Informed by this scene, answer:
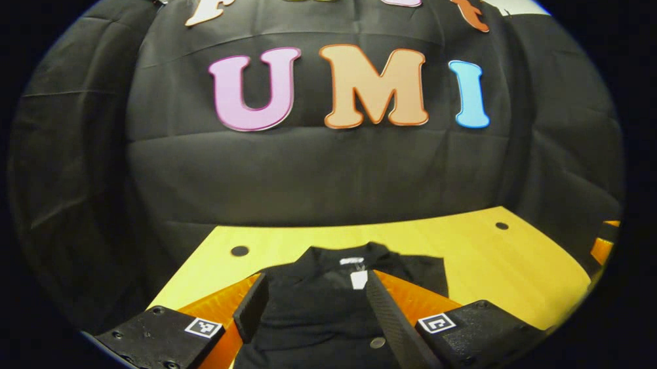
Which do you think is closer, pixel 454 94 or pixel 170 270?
pixel 454 94

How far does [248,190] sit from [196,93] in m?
0.422

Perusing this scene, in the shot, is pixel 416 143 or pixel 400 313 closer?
pixel 400 313

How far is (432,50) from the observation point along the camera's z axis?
491 millimetres

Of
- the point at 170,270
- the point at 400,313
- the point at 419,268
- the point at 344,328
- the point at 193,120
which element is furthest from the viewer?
the point at 170,270

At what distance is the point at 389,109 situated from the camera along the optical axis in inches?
22.63

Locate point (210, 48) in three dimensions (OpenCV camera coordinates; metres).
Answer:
(-0.402, -0.544, 0.489)

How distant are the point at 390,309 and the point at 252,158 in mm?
589

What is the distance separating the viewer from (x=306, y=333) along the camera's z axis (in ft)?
0.754

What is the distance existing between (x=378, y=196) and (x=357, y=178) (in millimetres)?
98

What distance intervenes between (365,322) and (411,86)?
68.1 cm

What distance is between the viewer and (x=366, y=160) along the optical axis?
2.044ft

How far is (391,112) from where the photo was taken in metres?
0.577

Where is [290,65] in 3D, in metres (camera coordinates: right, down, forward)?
(-0.105, -0.395, 0.512)

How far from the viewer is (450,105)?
0.581 metres

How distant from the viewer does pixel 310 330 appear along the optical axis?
0.775 feet

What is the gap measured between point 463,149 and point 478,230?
316mm

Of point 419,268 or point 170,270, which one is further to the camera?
point 170,270

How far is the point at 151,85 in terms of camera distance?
19.85 inches

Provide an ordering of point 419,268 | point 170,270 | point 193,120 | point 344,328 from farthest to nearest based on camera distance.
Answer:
point 170,270 → point 193,120 → point 419,268 → point 344,328

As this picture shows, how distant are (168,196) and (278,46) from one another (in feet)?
2.321

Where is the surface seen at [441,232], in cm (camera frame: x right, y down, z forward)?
(34.8, 16.7, 55.7)

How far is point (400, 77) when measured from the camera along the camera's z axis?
52.9 cm
